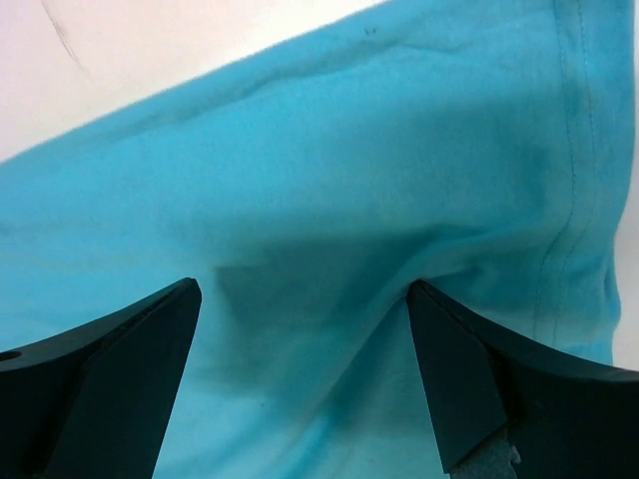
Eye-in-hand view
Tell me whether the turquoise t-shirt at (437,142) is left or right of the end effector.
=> right
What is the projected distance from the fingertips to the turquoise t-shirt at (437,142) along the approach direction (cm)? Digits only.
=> 2.6
